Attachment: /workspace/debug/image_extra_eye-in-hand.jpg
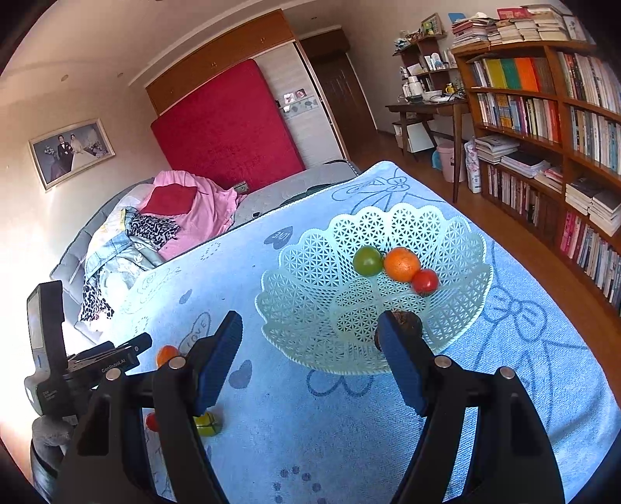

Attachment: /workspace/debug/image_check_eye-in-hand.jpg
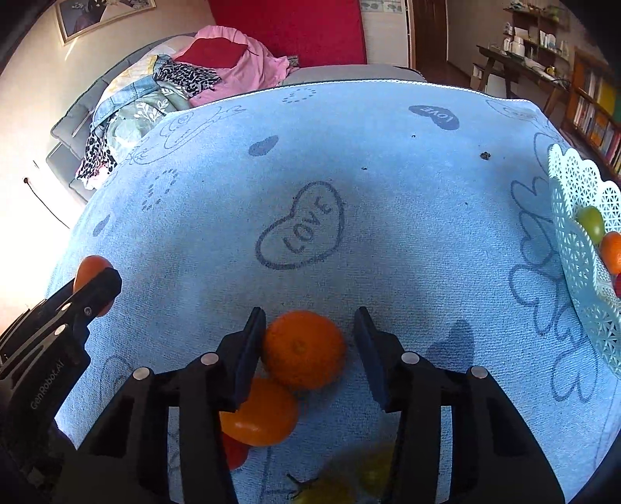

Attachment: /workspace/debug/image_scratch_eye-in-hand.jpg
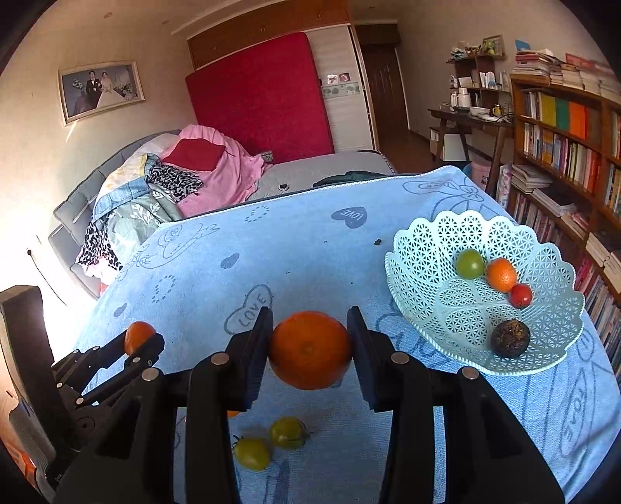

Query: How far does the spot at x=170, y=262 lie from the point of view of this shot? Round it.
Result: 0.41 m
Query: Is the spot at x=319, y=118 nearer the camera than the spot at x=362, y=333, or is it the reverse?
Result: the spot at x=362, y=333
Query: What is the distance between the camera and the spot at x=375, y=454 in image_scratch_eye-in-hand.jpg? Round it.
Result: 0.13 m
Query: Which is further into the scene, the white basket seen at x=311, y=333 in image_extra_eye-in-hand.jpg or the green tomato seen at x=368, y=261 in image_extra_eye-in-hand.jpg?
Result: the green tomato
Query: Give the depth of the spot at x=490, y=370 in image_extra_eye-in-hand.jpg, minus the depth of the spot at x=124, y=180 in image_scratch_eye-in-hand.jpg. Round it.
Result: -0.90 m
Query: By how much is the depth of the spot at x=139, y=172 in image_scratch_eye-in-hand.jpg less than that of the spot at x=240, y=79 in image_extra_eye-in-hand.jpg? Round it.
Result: 1.18 m
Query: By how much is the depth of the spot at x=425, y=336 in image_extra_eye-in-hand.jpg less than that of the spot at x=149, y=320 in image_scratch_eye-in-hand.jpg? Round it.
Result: 0.13 m
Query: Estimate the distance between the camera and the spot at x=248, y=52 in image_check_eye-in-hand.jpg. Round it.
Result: 1.23 m
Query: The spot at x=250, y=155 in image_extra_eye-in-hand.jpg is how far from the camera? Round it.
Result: 2.88 m
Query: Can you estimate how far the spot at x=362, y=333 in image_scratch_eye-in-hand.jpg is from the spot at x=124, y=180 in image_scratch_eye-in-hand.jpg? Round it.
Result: 1.51 m
